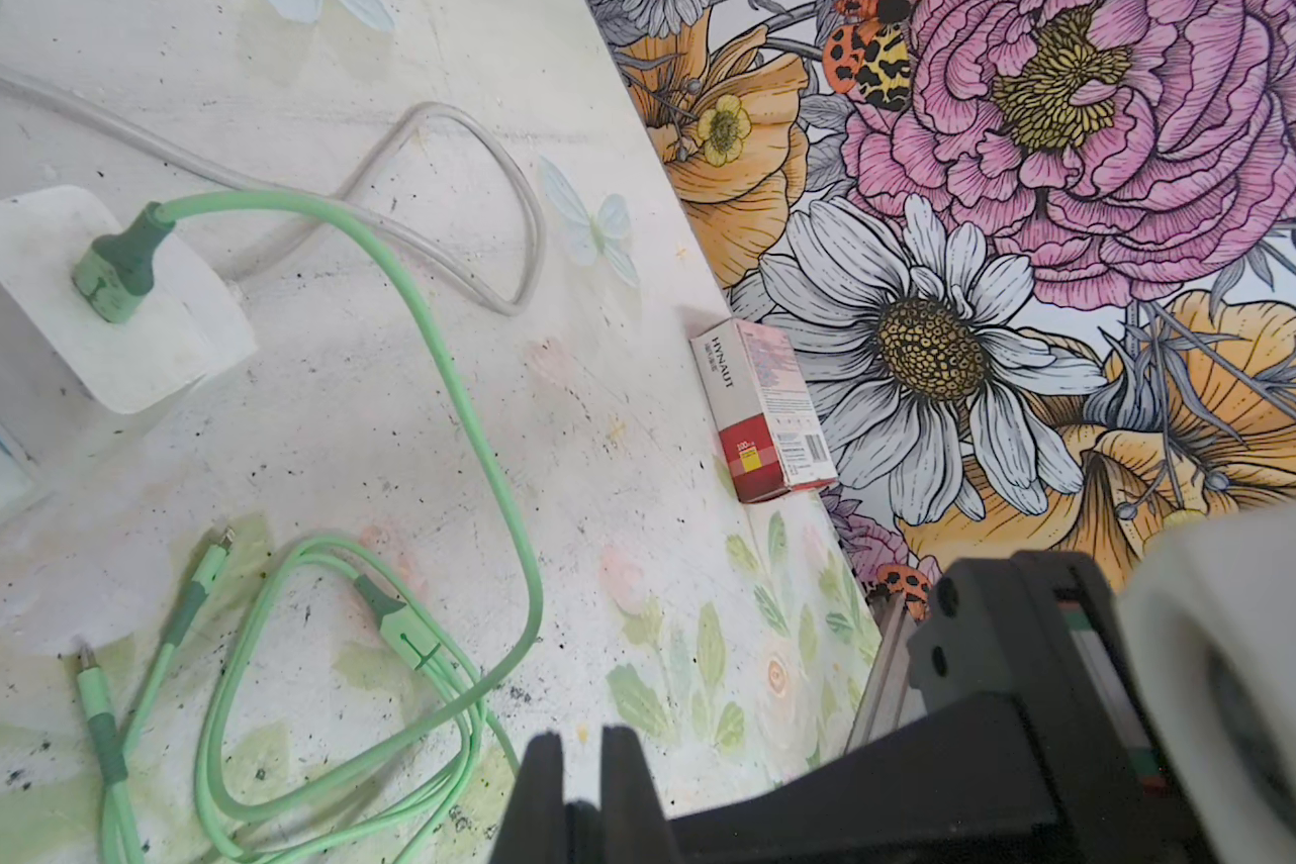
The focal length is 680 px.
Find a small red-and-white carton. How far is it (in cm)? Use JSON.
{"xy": [754, 381], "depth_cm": 53.4}
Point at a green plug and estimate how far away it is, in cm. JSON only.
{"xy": [114, 268], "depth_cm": 16.3}
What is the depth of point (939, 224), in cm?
62.7
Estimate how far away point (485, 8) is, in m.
0.52
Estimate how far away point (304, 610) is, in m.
0.26
